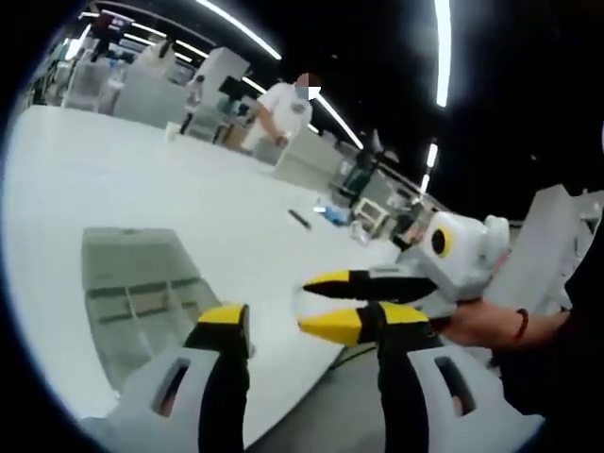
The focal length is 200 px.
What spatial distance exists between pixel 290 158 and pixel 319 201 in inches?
12.58

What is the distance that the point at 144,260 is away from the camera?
200 mm

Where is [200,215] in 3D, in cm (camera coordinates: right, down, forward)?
(-25.0, -1.0, 41.0)

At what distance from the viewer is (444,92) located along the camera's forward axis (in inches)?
61.66

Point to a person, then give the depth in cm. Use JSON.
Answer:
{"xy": [283, 108], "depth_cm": 143.6}

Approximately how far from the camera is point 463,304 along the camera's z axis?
0.437 feet

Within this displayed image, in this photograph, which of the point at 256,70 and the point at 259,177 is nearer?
the point at 259,177

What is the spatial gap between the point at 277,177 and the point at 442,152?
4084 millimetres

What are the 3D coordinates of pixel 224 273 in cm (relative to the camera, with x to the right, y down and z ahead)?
(-14.8, 9.2, 31.4)

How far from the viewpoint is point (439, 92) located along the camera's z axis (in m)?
1.62

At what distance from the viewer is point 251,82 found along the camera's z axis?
3925 millimetres

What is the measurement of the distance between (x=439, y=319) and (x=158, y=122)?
1.39m

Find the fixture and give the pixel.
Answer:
[142,293]

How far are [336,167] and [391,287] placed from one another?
155.6cm

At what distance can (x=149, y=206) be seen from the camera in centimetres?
31.4

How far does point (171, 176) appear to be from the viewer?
1.513 ft

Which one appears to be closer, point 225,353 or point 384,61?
point 225,353

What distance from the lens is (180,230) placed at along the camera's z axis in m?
0.33
